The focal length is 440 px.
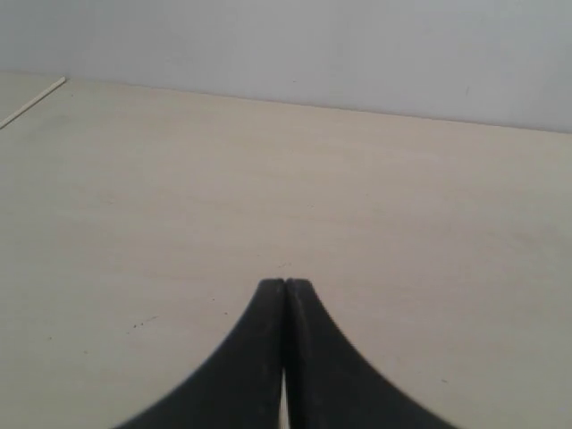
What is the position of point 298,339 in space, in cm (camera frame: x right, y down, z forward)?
(0.3, 2.8, 8.6)

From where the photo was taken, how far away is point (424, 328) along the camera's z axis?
1.106ft

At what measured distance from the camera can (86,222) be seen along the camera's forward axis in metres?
0.411

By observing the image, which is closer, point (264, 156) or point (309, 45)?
point (264, 156)

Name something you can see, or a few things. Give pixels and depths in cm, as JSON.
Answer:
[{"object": "table", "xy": [403, 206], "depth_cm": 46.6}]

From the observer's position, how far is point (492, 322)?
34.8cm

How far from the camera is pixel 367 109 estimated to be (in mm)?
674

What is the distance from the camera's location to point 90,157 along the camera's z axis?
0.503 metres

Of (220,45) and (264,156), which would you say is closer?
(264,156)

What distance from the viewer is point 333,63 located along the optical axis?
63.4cm

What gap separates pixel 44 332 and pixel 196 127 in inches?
13.05

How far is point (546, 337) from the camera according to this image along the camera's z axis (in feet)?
1.113

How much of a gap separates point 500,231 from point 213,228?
11.19 inches

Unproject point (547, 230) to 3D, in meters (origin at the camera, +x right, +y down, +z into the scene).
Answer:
(0.267, 0.036, 0.452)

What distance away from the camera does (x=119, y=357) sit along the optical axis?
300 millimetres

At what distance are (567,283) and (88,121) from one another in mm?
559

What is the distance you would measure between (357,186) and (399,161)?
0.086m

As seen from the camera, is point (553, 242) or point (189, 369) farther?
point (553, 242)
